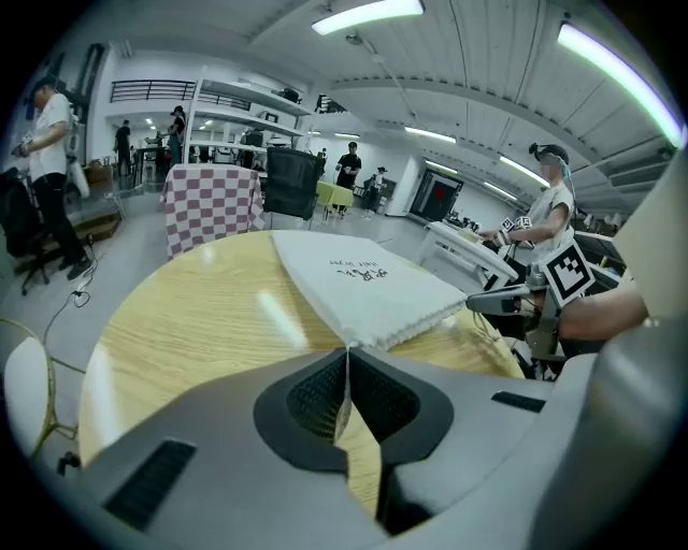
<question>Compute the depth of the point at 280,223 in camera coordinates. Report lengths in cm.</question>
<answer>It's 233.8cm away.</answer>
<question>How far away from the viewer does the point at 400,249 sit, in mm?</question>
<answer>2862mm from the camera.</answer>
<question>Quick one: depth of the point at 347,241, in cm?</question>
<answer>35.9cm, roughly.</answer>
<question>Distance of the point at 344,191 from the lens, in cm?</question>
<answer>About 303.0cm from the camera.</answer>
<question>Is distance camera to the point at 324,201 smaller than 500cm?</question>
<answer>yes</answer>
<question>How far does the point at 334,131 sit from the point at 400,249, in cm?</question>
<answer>The distance is about 575.5cm.</answer>
